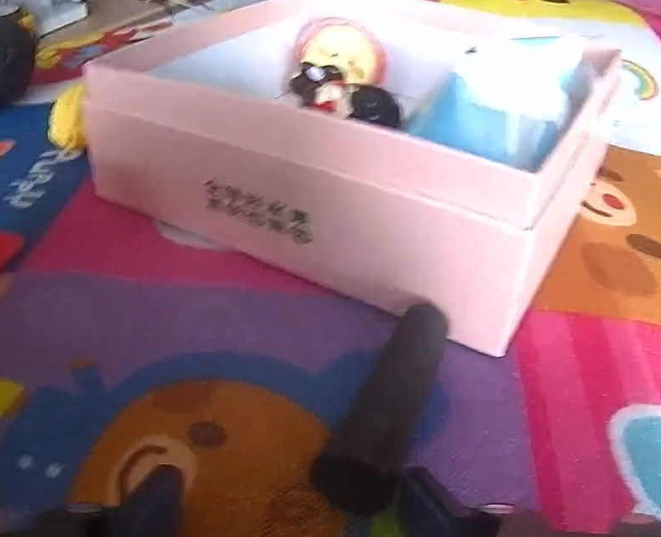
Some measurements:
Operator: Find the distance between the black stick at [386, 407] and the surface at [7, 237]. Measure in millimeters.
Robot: Just about 193 millimeters.
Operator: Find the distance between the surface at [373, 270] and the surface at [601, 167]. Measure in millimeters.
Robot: Just about 206 millimeters.
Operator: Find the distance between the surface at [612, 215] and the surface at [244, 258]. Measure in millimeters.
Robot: Just about 189 millimeters.
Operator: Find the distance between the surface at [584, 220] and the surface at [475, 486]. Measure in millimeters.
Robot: Just about 172 millimeters.
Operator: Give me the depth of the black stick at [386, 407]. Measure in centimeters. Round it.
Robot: Depth: 17 centimeters.
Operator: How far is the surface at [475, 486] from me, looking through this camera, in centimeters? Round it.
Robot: Maybe 17 centimeters.
